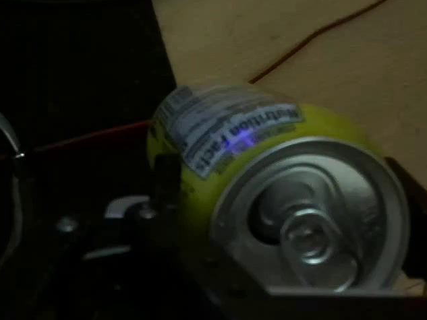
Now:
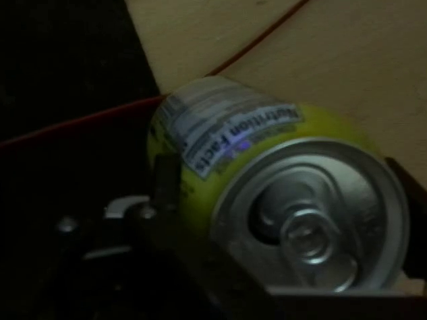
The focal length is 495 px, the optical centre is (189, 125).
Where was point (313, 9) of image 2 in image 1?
[318, 44]
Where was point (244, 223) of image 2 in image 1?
moved
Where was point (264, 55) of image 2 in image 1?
[275, 82]
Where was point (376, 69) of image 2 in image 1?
[367, 98]
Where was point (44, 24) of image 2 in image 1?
[90, 47]
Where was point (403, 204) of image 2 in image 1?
on the gripper
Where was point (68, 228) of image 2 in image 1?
on the gripper
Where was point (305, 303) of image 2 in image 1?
on the gripper
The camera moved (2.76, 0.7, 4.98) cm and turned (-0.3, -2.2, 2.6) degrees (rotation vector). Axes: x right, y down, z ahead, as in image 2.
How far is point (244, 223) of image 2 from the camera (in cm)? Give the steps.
In image 1: it moved, so can't triangulate
Estimated depth ≈ 14.9 cm
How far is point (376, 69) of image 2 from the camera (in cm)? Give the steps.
In image 1: (367, 98)
Lens distortion: small
Corrected for the turn = (367, 98) rotated by (0.3, 2.2, -2.6) degrees = (387, 86)
Parallax in y = 86 − 69 = 17 px
Pixels from centre = 86 − 125 = -39 px
Depth = (focal length × move down − pixels from centre × move ahead) ÷ parallax = (495 × 0.7 − (-39) × 4.98) ÷ 17 = (346.5 − (-194.22)) ÷ 17 = 540.72 ÷ 17 = 31.8 cm
